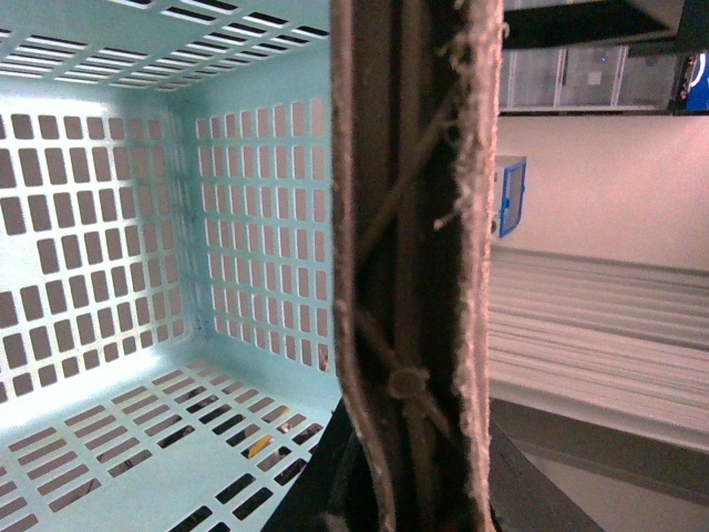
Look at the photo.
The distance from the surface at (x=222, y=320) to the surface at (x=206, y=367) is 4 cm.
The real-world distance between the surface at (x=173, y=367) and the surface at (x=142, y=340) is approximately 3 cm.
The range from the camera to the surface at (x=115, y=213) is 30 cm.
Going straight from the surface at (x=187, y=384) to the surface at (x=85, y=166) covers 17 cm.
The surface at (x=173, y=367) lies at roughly 34 cm from the camera.
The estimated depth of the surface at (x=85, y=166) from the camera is 28 cm.
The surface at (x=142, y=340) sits 33 cm from the camera.
